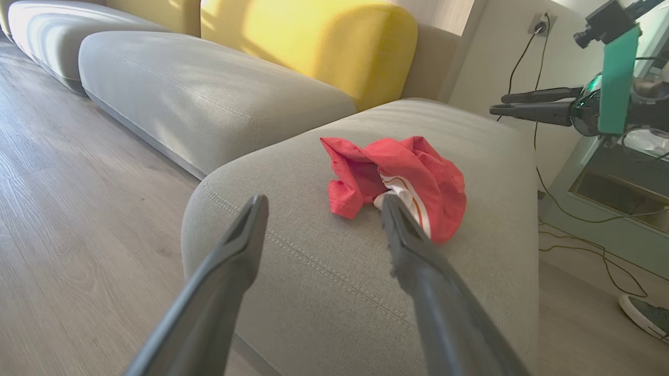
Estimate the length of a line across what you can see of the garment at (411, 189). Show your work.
Actual span ≈ 18.6 cm
Opposite edges: (328, 191), (464, 189)
Span in the image = sqrt((464 - 328)^2 + (191 - 189)^2) = 136 px
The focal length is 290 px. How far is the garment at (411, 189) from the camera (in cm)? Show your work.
Depth = focal length * actual span / span in the image = 290 * 18.6 / 136 = 39.7 cm
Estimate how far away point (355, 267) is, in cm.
35.5
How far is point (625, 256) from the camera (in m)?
1.084
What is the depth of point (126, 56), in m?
0.993
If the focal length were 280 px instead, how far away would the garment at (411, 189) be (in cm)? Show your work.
Depth = focal length * actual span / span in the image = 280 * 18.6 / 136 = 38.3 cm
